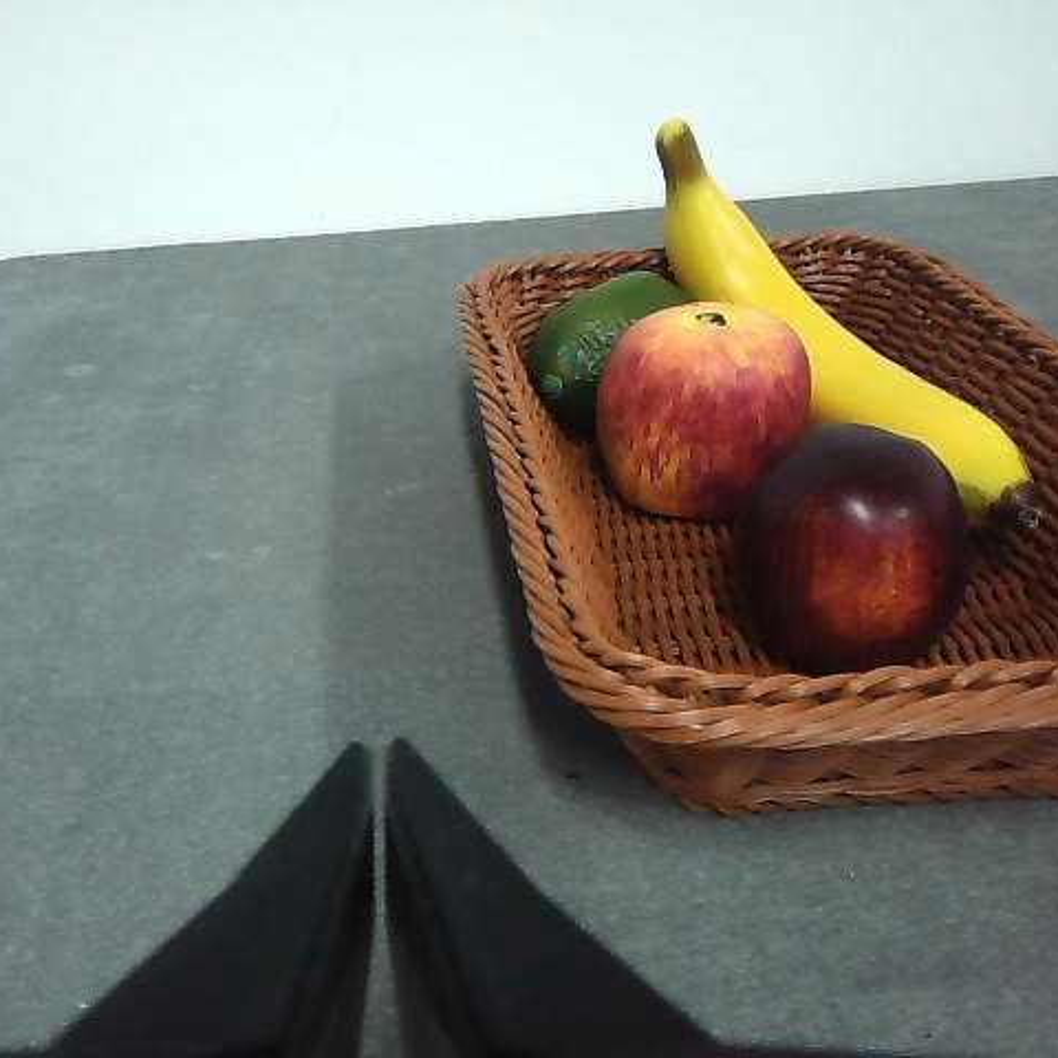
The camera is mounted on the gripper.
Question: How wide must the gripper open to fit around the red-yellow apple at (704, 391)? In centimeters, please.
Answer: 6.6 centimeters.

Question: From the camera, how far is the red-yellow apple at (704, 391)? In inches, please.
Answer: 12.4 inches.

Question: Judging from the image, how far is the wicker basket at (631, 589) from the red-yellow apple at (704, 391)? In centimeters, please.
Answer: 6.7 centimeters.

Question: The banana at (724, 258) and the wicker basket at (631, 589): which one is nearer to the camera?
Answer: The wicker basket.

